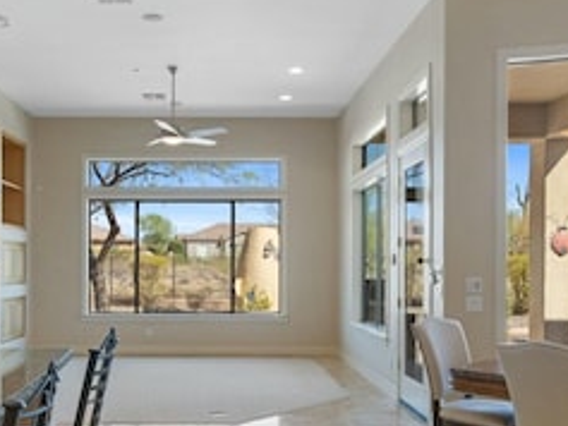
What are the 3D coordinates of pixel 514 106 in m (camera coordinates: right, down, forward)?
(1.67, -0.77, 5.47)

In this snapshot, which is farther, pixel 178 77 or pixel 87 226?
pixel 87 226

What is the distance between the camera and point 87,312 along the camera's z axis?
9.75 m

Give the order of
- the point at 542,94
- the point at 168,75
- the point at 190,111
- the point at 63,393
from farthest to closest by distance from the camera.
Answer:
1. the point at 190,111
2. the point at 168,75
3. the point at 63,393
4. the point at 542,94

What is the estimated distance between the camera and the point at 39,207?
9719 mm

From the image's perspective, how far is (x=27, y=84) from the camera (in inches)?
318

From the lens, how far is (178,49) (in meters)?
6.84

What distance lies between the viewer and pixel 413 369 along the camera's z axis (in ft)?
21.3

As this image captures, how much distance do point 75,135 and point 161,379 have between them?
4019mm

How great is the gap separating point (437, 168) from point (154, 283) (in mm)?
5560

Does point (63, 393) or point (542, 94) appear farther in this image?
point (63, 393)

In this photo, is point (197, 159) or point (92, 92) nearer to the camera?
point (92, 92)

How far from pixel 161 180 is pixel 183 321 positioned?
2056 millimetres

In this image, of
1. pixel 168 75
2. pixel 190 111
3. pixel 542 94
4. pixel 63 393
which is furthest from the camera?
pixel 190 111

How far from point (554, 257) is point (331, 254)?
494cm

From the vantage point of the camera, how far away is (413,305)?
6.66 meters

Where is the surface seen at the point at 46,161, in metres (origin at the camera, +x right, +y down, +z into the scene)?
(-3.39, -0.72, 9.78)

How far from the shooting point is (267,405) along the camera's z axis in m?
6.37

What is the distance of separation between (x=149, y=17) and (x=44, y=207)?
469cm

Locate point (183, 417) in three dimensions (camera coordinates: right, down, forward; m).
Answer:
(-0.87, 1.74, 5.79)

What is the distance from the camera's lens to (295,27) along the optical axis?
6.34 m

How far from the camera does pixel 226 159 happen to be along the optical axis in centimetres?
1007

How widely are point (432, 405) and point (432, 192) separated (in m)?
1.87
